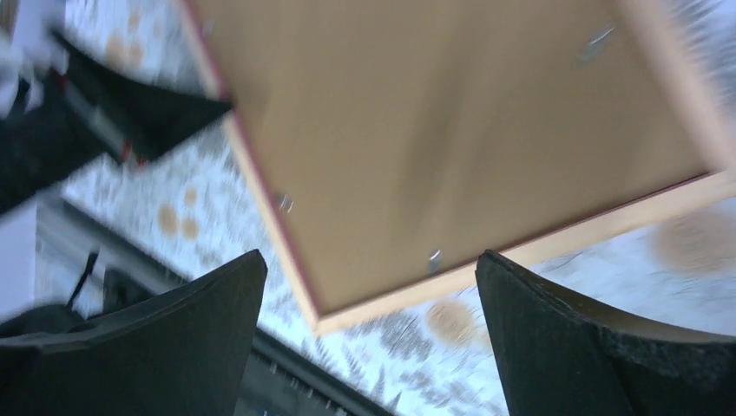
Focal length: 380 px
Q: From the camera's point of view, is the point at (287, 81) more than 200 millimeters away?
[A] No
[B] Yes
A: B
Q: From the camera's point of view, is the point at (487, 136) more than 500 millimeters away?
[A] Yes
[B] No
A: B
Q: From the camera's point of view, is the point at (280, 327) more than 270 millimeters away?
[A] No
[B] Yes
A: B
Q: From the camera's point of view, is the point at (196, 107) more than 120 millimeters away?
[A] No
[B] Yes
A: B
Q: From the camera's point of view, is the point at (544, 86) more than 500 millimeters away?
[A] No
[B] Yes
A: A
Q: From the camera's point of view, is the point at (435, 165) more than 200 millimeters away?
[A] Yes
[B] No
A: A
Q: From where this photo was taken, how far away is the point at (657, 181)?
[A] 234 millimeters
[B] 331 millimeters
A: A
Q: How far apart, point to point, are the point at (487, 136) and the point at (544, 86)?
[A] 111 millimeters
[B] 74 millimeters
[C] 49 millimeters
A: C
